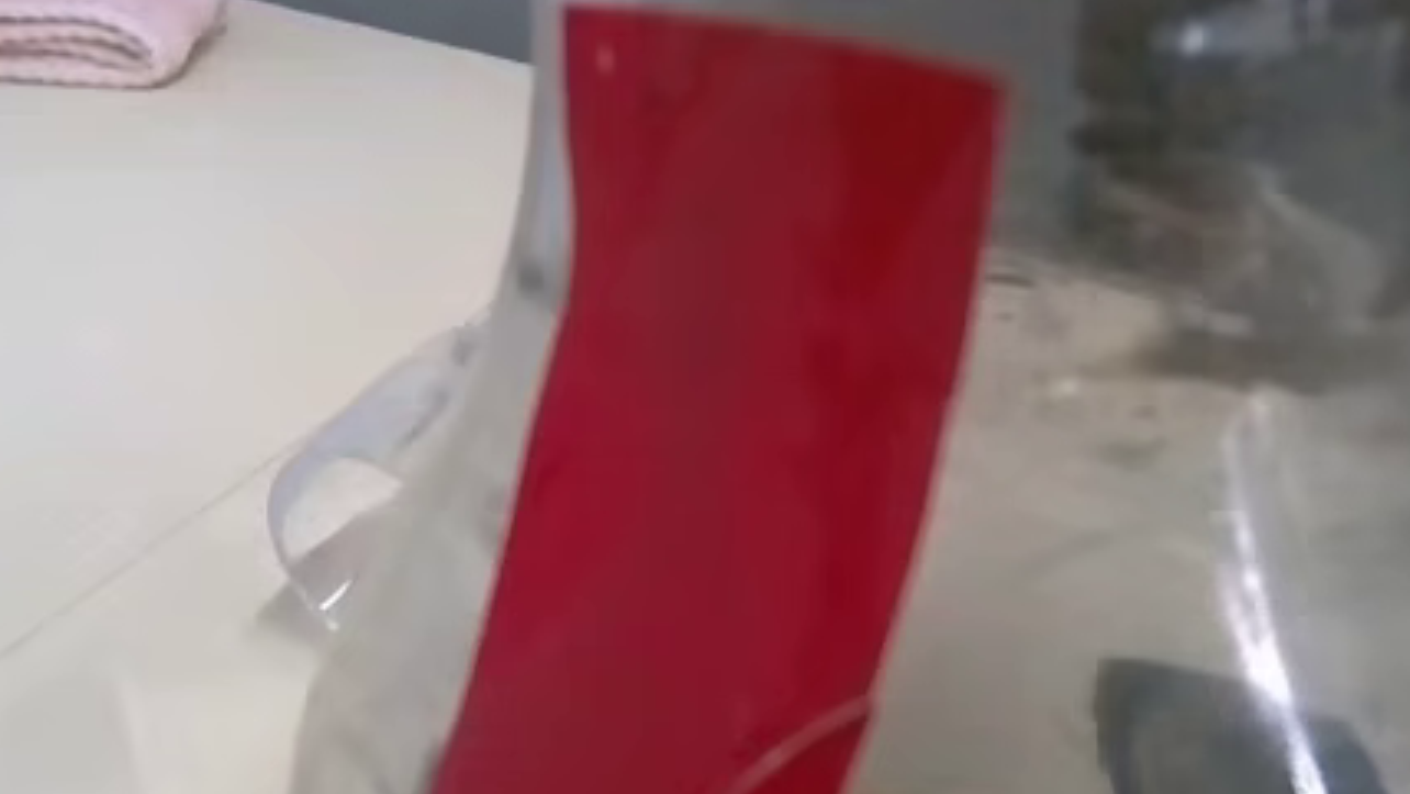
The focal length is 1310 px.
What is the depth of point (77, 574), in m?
0.32
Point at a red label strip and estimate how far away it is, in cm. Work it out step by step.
Pixel: (680, 601)
Endpoints: (475, 653), (861, 738)
Apparent span = √((861 − 475)² + (738 − 653)²) = 395 px
Physical span ≈ 3.2 cm
Depth = focal length × physical span ÷ apparent span = 1310 × 3.2 ÷ 395 = 10.6 cm
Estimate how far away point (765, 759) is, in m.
0.09
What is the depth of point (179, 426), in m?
0.38
